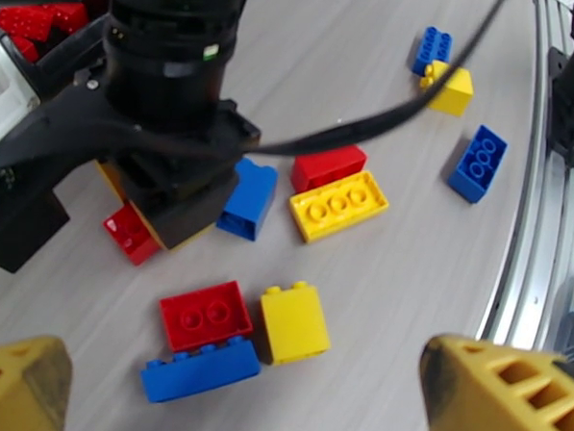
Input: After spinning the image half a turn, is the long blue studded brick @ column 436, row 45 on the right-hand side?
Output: No.
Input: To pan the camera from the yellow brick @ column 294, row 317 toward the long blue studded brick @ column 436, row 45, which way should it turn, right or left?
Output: Right.
